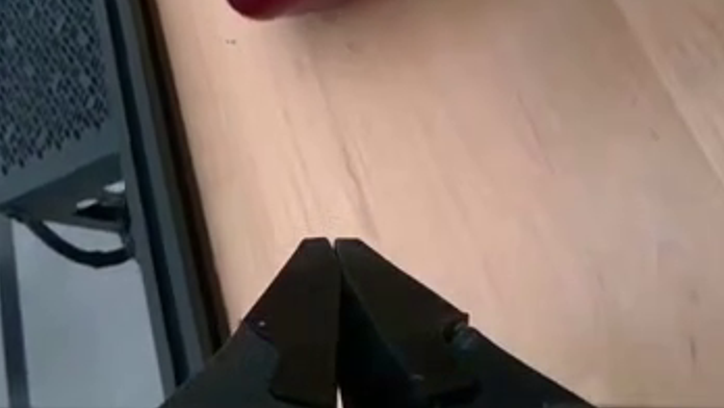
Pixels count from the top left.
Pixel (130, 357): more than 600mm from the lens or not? Yep
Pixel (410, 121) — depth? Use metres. 0.227m
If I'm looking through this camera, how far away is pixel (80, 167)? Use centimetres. 68.0cm
